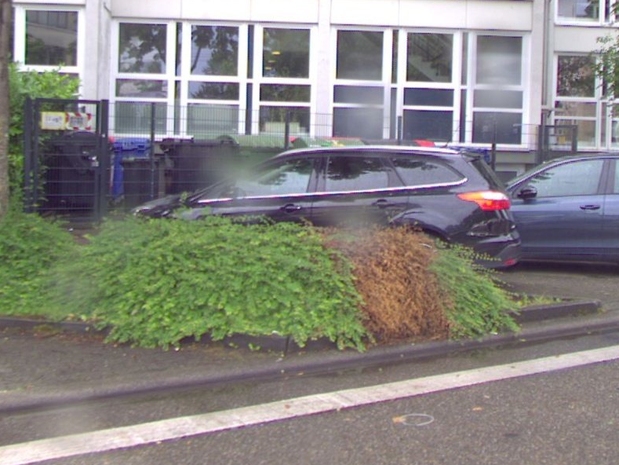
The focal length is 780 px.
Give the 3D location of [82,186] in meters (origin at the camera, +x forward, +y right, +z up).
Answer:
(13.47, -3.99, 0.77)

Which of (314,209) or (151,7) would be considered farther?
(151,7)

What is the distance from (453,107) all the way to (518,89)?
1714mm

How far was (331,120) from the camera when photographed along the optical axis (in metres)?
19.6

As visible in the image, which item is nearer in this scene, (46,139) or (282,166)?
(282,166)

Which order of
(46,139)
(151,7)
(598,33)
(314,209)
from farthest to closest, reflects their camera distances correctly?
(598,33)
(151,7)
(46,139)
(314,209)

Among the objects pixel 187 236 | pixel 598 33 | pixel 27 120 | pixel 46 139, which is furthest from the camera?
pixel 598 33

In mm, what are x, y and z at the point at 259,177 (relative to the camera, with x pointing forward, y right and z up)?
(9684, -634, 665)

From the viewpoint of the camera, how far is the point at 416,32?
78.1 ft

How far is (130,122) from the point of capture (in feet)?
62.3

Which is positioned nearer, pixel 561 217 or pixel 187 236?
pixel 187 236

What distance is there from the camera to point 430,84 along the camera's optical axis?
19.7m

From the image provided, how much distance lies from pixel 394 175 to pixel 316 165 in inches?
32.0

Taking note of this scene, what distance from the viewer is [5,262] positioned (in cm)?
681

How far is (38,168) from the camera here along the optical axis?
13.0 meters

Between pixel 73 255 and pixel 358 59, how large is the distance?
18.1 metres

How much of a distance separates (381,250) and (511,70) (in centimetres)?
1623

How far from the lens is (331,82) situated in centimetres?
1945

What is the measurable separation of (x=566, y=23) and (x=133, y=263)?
20.7 m

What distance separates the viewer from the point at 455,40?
1954 cm

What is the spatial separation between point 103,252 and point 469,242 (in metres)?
3.54

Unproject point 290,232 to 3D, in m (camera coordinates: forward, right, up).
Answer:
(6.70, -0.17, 0.00)

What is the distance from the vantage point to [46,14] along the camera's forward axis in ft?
61.9
